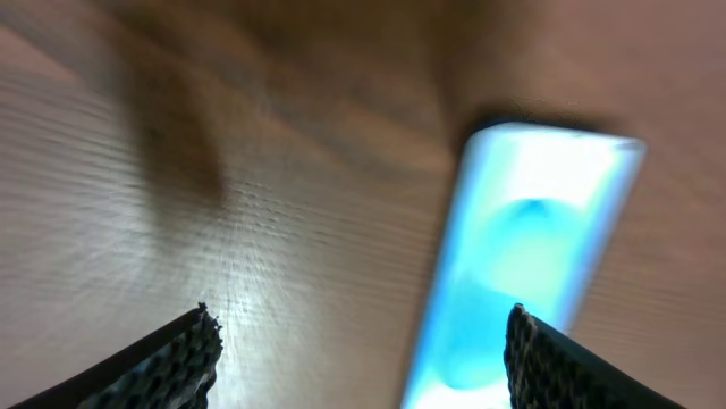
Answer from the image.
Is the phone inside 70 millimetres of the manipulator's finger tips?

No

